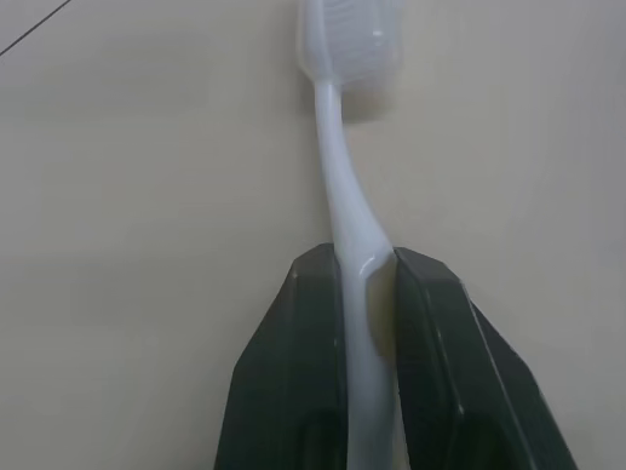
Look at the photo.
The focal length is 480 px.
**Question:** What's the distance to the spot at pixel (424, 282) from the camera position?
**Answer:** The spot at pixel (424, 282) lies at roughly 2.9 inches from the camera.

**Question:** Checking: how far is the slim white toothbrush seen at (345, 184) from the spot at pixel (414, 118)? Write skip for anything that's not in the picture.
**Answer:** From the slim white toothbrush seen at (345, 184) to the spot at pixel (414, 118) it is 1.3 inches.

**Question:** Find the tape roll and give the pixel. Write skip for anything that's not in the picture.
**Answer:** skip

